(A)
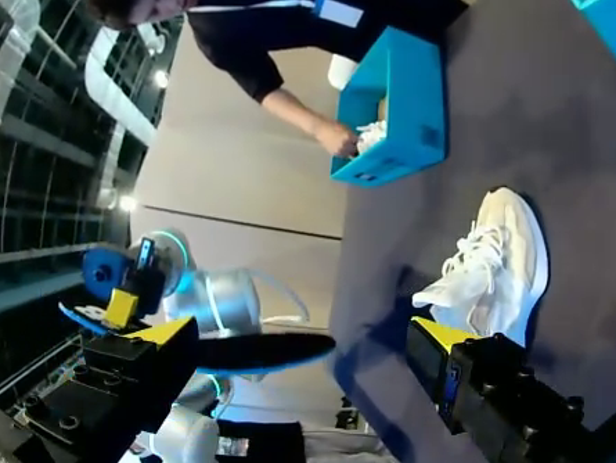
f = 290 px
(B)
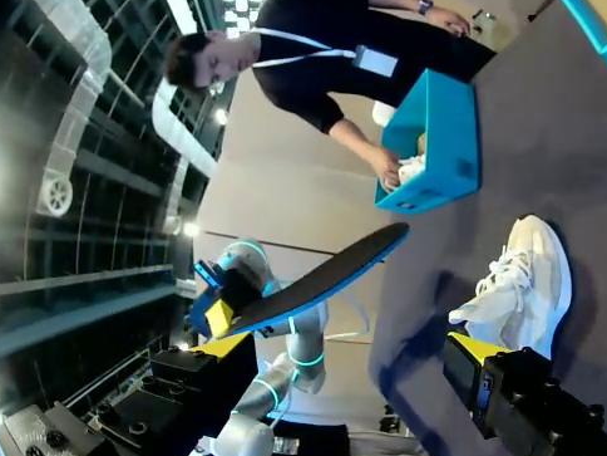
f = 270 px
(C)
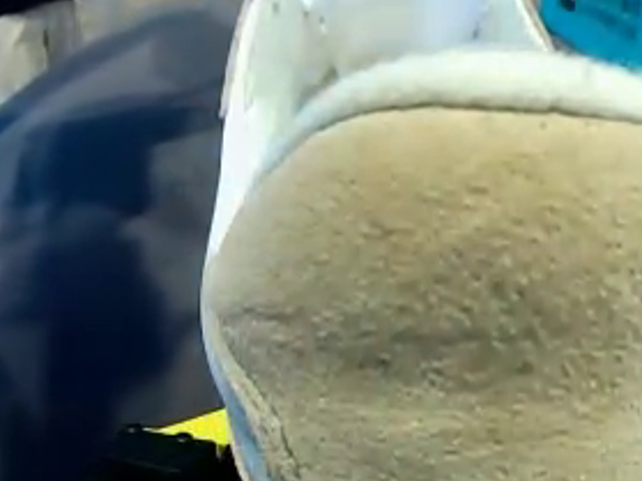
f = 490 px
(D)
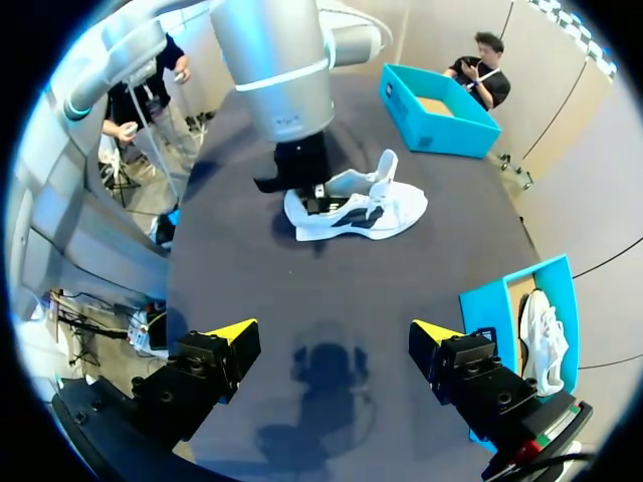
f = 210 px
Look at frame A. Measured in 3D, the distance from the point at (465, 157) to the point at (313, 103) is 1669 mm.
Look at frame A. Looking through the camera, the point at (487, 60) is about 392 mm away.
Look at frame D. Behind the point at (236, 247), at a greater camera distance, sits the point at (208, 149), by 117 mm.
